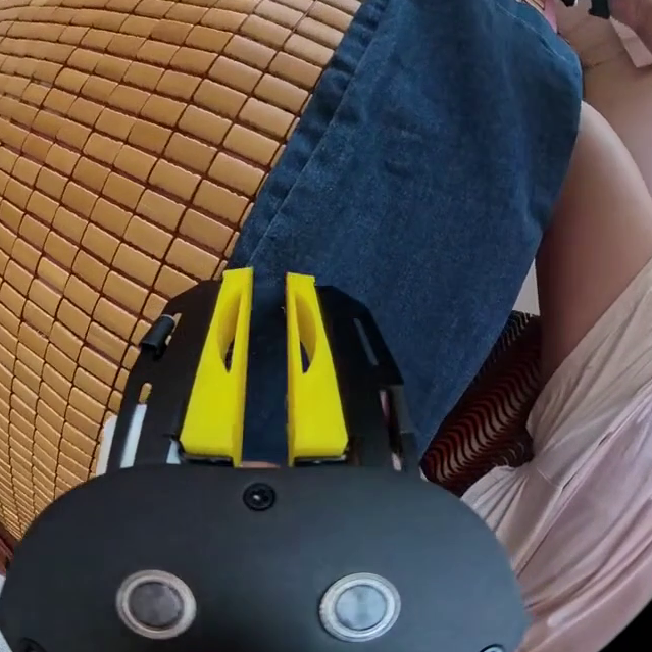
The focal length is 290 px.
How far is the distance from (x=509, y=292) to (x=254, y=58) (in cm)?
30.0

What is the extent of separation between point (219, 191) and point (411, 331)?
0.606 feet

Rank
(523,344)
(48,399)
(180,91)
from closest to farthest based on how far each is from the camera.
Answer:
(180,91)
(48,399)
(523,344)

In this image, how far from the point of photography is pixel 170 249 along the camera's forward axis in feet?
0.631

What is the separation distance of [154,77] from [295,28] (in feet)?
0.429

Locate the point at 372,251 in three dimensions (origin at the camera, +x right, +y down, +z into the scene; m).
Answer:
(0.036, -0.054, 0.208)

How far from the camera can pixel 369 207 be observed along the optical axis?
20.1 cm

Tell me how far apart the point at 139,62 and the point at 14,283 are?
0.247m

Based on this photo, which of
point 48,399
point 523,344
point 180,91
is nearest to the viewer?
point 180,91

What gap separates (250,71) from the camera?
0.530 ft

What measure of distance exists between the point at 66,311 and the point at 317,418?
0.839ft

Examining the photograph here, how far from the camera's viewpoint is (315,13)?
153mm

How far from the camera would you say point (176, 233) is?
0.191m

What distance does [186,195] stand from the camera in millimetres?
183

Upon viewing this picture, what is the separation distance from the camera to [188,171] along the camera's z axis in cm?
17.8

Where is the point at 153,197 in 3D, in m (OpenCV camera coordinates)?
(-0.132, -0.096, 0.179)

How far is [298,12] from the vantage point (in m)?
0.150

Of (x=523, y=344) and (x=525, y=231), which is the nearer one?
(x=525, y=231)

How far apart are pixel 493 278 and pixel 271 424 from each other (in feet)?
0.730

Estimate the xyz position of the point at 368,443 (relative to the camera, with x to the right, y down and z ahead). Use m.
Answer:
(0.011, 0.029, 0.070)

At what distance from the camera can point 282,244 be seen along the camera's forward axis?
19.7cm

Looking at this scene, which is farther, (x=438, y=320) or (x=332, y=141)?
(x=438, y=320)

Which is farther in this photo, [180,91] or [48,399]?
[48,399]
